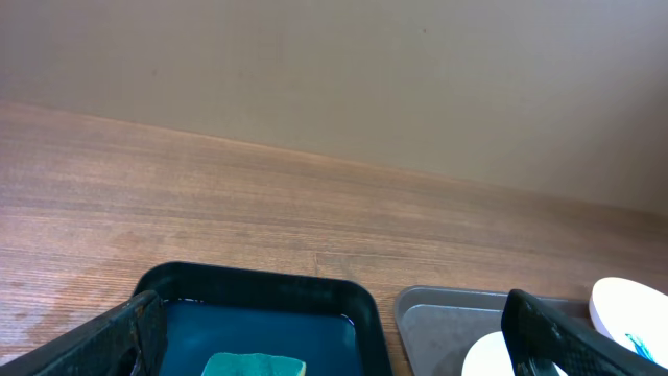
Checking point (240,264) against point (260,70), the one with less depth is point (240,264).
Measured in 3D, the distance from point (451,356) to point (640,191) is 0.813 m.
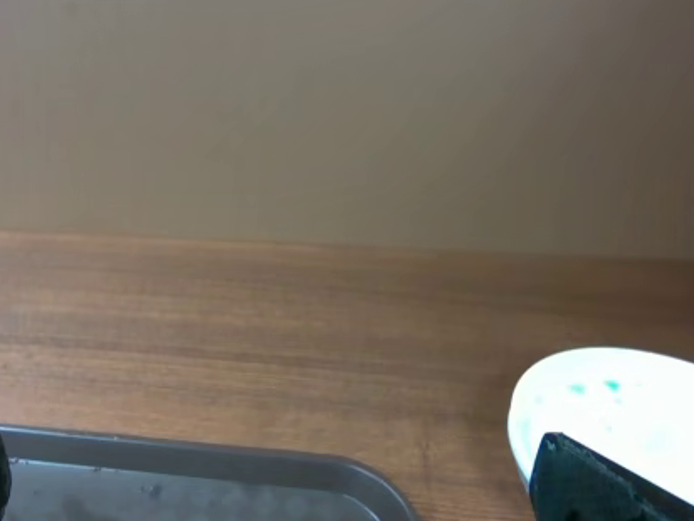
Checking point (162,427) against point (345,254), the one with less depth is point (162,427).
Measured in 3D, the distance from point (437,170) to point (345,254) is 0.134 m.
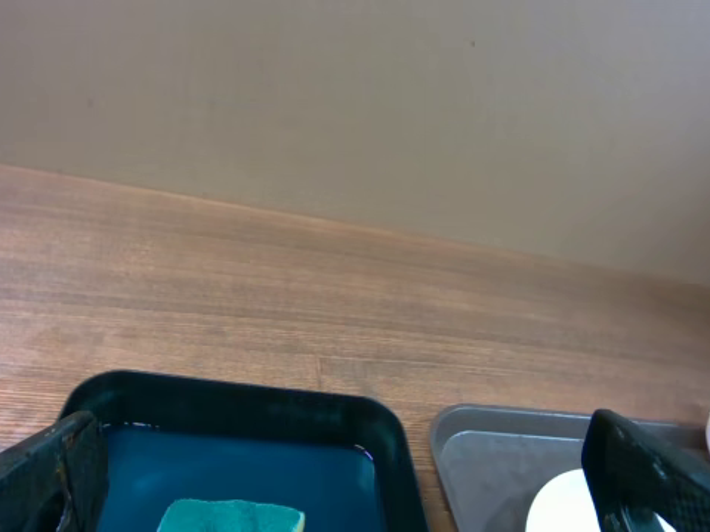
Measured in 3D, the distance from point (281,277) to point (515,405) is 0.247 m.
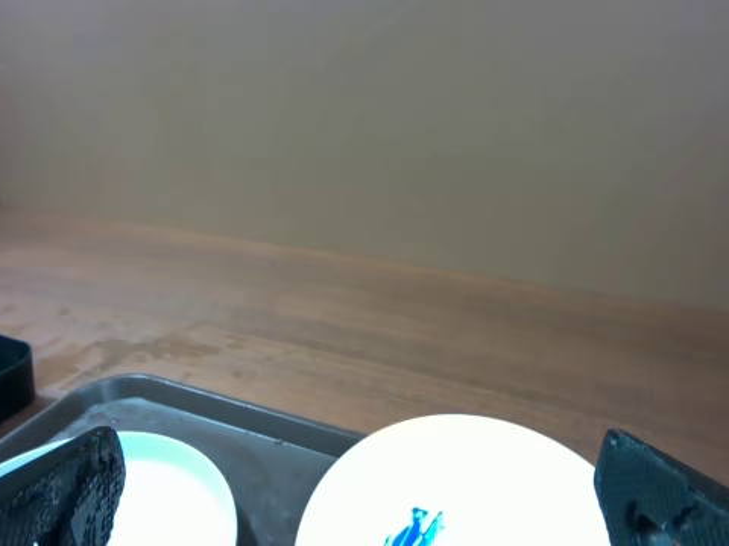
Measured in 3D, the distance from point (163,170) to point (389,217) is 0.353 m.
